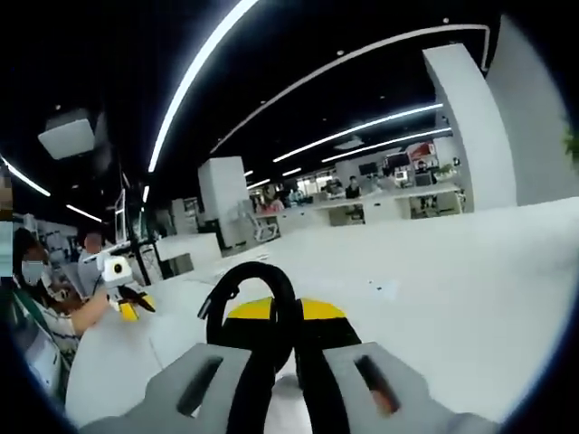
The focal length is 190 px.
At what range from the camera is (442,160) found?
303.5 cm

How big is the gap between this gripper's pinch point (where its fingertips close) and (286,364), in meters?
0.140

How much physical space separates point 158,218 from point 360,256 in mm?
5692

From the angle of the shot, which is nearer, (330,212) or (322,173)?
(330,212)

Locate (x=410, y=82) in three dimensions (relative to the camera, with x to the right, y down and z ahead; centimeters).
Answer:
(214.2, -234.0, 219.8)

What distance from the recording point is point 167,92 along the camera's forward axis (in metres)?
1.787

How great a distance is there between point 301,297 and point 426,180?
354.4cm

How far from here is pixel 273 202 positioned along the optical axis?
4819mm

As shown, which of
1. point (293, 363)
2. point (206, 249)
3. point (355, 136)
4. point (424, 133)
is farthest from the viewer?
point (355, 136)

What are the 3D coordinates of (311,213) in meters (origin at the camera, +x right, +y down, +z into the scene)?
(0.349, -0.041, 2.756)

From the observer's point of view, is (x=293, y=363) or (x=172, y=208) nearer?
(x=293, y=363)

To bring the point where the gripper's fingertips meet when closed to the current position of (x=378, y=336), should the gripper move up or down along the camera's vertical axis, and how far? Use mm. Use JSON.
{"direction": "down", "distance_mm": 101}

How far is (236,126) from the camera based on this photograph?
3364mm

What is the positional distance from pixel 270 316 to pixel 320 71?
9.792 ft

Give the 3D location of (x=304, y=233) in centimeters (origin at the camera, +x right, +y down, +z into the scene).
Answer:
(9.7, 9.8, 109.7)

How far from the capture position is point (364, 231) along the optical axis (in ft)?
2.673

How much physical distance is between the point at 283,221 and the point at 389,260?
270.6cm

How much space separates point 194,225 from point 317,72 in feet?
15.874

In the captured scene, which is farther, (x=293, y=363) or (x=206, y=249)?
(x=206, y=249)

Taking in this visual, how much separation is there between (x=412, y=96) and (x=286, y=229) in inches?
141.95

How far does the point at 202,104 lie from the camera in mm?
2469

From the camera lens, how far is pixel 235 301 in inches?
15.44

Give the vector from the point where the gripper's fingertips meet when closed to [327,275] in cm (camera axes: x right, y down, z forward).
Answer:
(8.7, 8.8, 31.7)

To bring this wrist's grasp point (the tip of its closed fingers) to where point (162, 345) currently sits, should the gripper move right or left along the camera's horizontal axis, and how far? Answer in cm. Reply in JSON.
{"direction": "left", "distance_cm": 23.3}

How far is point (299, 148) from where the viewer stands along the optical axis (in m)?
4.725

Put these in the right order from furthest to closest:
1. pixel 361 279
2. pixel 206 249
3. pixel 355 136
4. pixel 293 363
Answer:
pixel 355 136, pixel 206 249, pixel 361 279, pixel 293 363

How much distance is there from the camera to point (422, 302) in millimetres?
222
